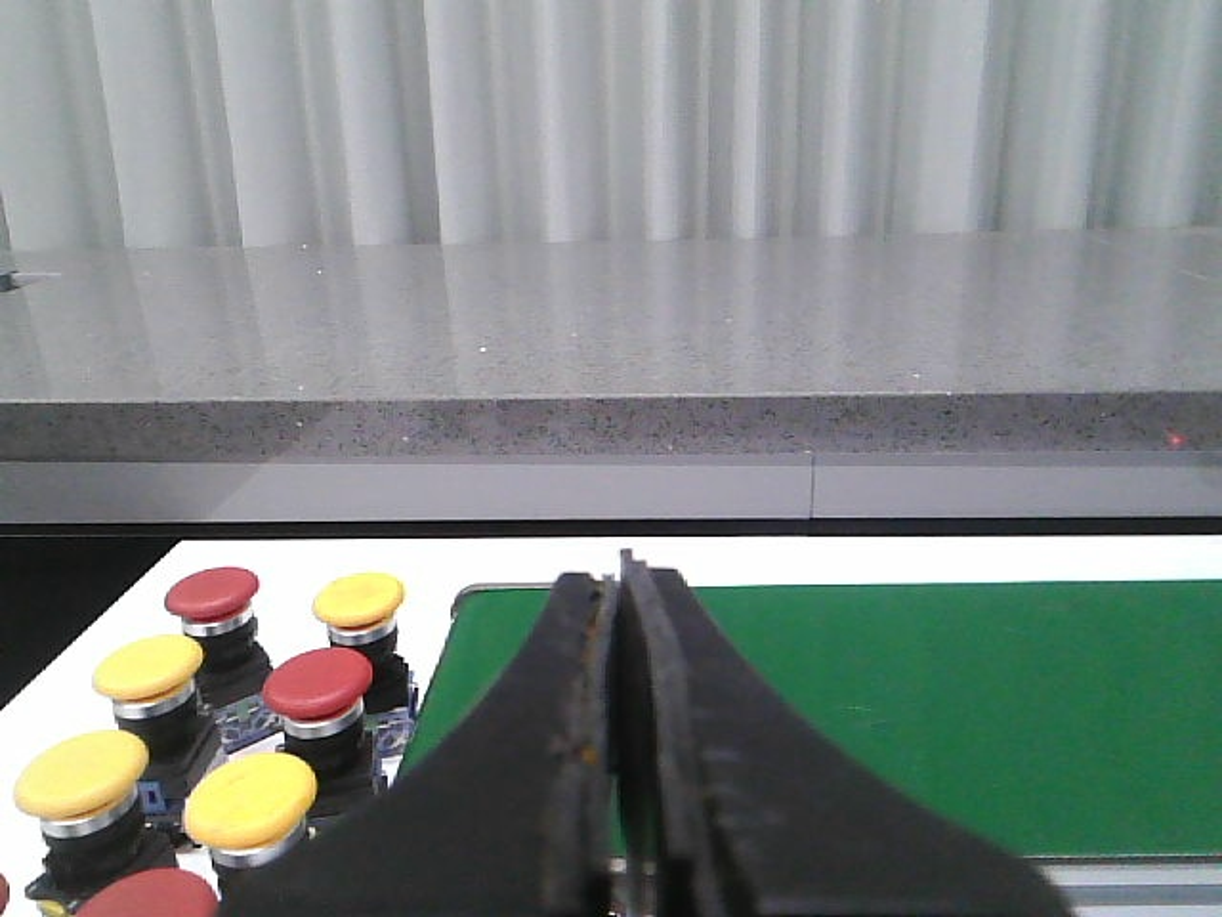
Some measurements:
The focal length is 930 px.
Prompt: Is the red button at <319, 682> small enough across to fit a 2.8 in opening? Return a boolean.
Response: true

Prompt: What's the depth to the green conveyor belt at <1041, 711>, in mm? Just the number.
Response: 317

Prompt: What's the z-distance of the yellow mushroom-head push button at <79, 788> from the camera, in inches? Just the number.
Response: 11.5

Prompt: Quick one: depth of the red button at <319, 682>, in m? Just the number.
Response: 0.340

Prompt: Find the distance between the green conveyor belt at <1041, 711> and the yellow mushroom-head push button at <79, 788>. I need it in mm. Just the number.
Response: 310

